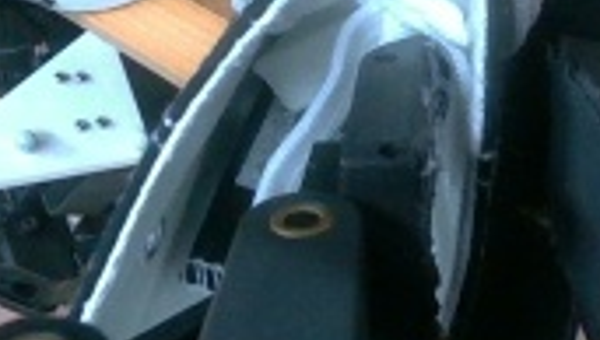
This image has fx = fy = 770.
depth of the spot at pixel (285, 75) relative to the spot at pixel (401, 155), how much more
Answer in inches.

1.7 inches

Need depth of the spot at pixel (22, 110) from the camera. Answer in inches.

10.2 inches

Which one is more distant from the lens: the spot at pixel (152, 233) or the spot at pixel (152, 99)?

The spot at pixel (152, 99)

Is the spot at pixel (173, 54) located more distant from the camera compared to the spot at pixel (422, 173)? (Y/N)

Y

